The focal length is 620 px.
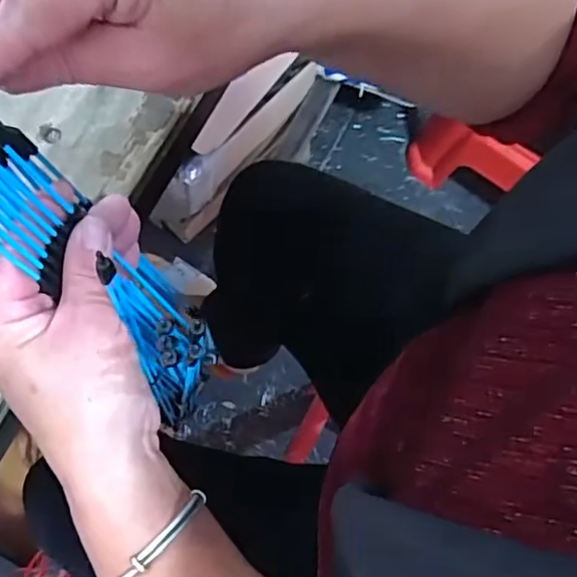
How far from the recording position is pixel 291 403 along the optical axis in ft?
3.65

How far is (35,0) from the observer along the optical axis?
0.19 metres

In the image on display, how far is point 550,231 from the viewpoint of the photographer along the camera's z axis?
0.23 meters

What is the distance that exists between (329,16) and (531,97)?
125 millimetres

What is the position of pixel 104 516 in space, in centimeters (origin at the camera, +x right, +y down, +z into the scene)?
(-7.4, 9.2, 23.1)

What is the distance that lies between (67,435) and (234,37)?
0.512ft

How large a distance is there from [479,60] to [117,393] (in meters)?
0.20

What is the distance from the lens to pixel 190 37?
0.673 feet

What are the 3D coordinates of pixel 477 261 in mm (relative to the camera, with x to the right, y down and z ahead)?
(73, -8, 267)

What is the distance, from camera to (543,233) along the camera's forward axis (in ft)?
0.77

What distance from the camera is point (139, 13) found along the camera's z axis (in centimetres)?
19.9

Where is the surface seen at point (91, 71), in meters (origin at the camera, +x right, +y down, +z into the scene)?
(-0.070, -0.073, 0.215)

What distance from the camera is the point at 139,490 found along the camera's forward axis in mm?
239

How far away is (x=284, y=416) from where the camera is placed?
43.53 inches

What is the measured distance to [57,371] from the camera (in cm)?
22.8
